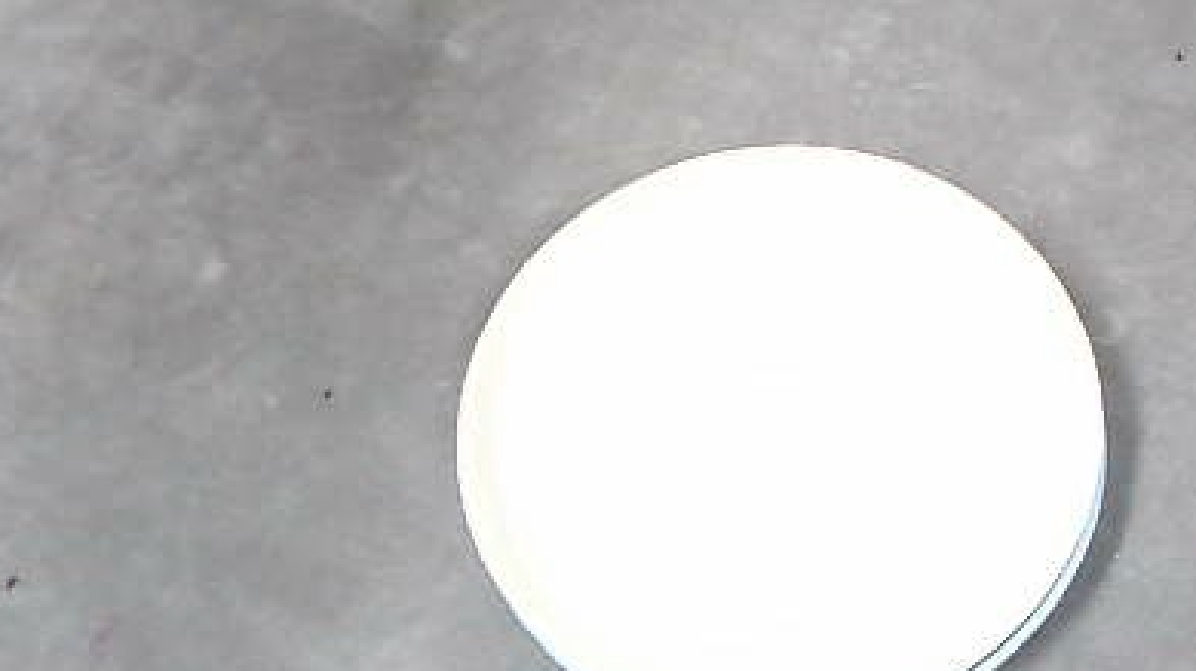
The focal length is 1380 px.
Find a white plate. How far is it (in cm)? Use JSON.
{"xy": [783, 436], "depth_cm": 46.0}
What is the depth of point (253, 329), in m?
0.511
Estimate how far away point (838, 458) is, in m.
0.454
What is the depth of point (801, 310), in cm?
48.2
